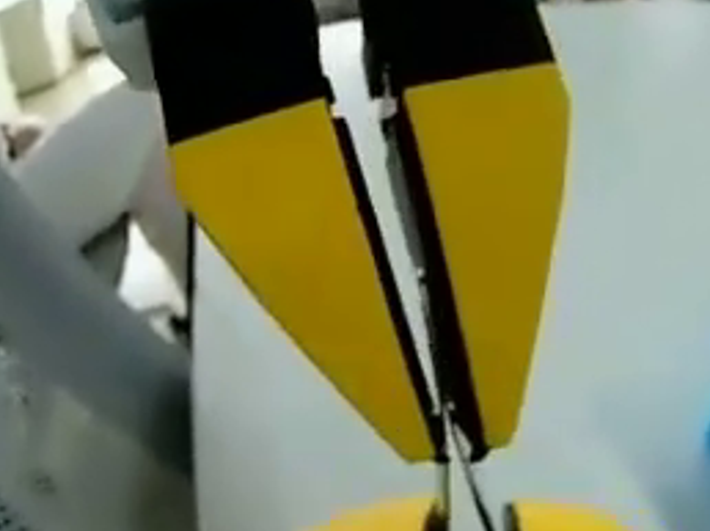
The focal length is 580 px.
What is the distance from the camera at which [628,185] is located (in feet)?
1.014

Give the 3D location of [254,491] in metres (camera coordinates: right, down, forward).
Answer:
(-0.036, 0.076, 0.187)

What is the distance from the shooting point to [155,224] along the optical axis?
39.54 inches

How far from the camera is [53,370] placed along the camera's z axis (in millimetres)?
192

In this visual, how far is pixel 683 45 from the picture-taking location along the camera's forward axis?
525 mm

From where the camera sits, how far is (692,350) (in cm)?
20.4

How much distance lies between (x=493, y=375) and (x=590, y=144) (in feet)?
1.070

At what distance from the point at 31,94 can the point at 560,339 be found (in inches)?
155.68

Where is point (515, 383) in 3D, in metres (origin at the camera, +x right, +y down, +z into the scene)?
(0.021, 0.016, 0.074)

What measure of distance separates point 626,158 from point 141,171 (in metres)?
0.838

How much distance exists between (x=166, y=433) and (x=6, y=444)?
72 mm

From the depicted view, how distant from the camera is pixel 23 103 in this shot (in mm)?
3171

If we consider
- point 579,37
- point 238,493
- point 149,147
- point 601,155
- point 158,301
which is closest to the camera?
point 238,493

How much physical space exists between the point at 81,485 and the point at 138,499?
0.078 feet

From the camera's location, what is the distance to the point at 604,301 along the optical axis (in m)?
0.236

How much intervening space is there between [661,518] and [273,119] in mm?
165

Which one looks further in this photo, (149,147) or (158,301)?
(158,301)

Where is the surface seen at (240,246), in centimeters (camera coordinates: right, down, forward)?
(-1.4, -0.2, 7.2)

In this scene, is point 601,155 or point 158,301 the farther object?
point 158,301

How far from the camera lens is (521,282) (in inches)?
2.82

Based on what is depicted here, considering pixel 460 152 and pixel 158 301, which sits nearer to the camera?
pixel 460 152

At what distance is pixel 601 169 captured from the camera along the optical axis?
328 mm

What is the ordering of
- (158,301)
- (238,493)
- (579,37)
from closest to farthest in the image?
(238,493) → (579,37) → (158,301)
